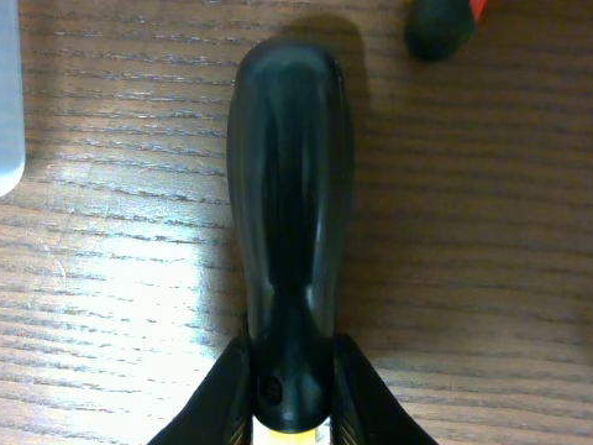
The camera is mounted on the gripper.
(1) need distance the black-handled screwdriver at (289, 186) to the surface at (487, 408)
No need to be exact.
Solution: around 3 in
(2) Of the surface at (517, 357) and the surface at (258, 323), which has the smaller depth?
Solution: the surface at (258, 323)
(3) The black-handled screwdriver at (289, 186) is it farther from camera than the surface at (110, 246)?
Solution: no
(4) What depth does the camera see the surface at (38, 284) at? No need to be exact.
Solution: around 4 in
(5) Estimate how far the surface at (517, 357) lies from the surface at (110, 246) in the physical scene. No need to be exact.
Solution: around 4 in
(6) Q: distance between the surface at (258, 323) and the surface at (38, 284)? No need to be exact.
Solution: around 2 in
(7) distance from camera to the surface at (241, 344)? No need to be exact.
Solution: around 3 in
